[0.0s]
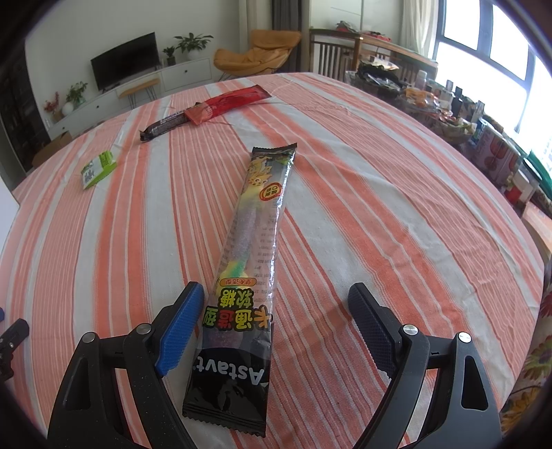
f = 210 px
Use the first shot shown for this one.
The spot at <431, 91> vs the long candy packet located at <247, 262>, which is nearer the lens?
the long candy packet located at <247, 262>
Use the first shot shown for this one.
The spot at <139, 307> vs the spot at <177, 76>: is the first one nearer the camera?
yes
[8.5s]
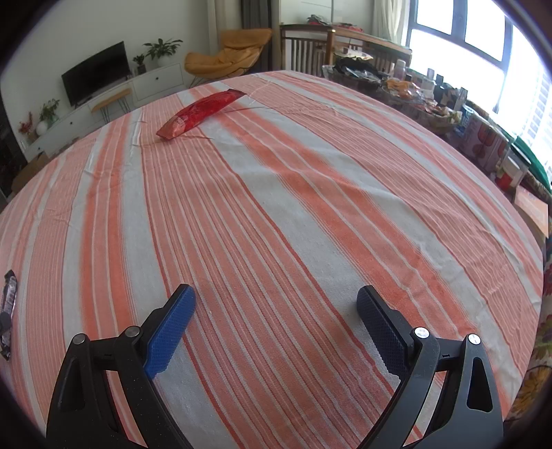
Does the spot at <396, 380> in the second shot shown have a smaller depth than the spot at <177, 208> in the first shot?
yes
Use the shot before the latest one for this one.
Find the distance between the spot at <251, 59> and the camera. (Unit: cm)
~153.5cm
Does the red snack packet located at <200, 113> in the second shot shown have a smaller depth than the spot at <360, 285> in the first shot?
no
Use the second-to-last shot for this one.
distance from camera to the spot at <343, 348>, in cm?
~9.6cm
